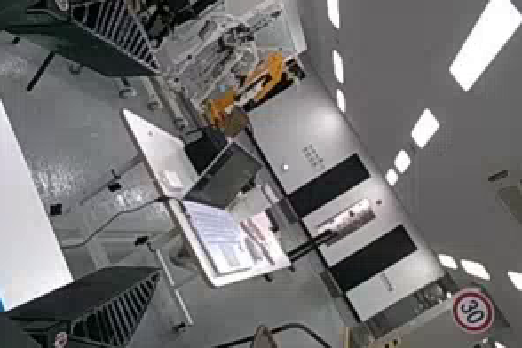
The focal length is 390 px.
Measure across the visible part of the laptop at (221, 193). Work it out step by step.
True span: about 34.9 cm
Opposite edges: (215, 270), (225, 148)
Apparent span = sqrt((225 - 215)^2 + (270 - 148)^2) = 122 px
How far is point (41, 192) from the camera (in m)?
1.72
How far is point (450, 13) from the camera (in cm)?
316.6
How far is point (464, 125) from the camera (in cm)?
413.1
